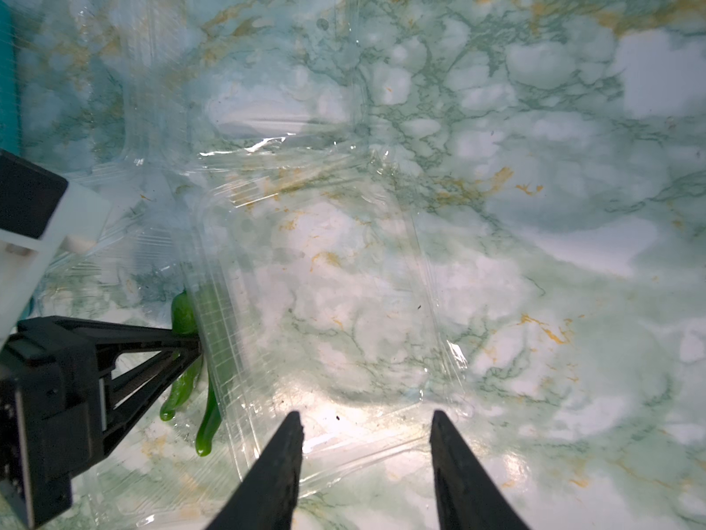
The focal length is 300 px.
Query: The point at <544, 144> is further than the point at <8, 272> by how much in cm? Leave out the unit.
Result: 3.2
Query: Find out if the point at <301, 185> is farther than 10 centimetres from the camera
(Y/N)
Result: Y.
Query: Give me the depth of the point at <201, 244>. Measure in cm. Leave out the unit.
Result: 22.6
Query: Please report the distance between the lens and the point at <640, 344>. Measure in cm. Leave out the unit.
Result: 16.1
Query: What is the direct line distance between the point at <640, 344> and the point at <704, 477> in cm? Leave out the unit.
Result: 7.1
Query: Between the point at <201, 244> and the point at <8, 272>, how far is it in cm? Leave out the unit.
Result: 10.1
